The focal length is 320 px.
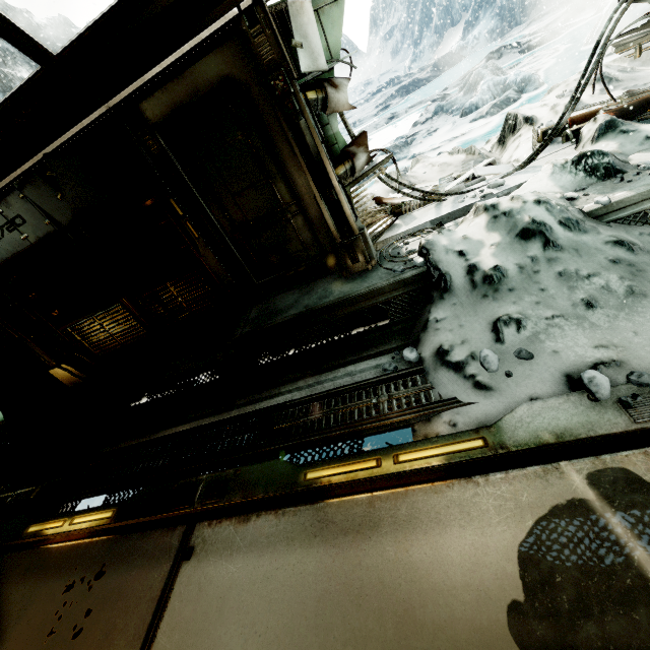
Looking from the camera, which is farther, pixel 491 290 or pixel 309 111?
pixel 309 111

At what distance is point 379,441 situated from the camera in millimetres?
5137

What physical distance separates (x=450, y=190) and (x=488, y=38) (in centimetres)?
4174

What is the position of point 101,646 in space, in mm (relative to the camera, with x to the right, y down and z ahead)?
(-1618, 2322, 2348)

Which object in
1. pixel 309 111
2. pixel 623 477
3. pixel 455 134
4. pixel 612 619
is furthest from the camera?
pixel 455 134

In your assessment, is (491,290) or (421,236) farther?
(421,236)

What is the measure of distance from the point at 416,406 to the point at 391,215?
3.35m

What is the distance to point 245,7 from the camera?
298 cm

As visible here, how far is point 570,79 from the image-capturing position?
6.05m

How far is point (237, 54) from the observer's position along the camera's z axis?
3.21 m

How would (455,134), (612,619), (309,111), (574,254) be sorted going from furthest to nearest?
1. (455,134)
2. (309,111)
3. (574,254)
4. (612,619)

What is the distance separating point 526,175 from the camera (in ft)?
13.4

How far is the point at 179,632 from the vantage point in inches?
86.0

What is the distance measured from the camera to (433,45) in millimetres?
44312

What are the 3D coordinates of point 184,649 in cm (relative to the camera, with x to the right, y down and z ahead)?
(-90, 209, 209)

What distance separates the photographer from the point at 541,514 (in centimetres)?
181

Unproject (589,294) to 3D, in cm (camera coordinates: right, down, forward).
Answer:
(209, -24, 257)

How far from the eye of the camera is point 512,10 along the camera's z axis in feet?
105

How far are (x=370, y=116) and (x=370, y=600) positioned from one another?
33727 mm

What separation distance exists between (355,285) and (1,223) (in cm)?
492

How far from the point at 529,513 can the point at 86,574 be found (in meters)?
3.65

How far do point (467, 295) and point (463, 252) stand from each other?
0.47 metres

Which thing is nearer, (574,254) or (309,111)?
(574,254)
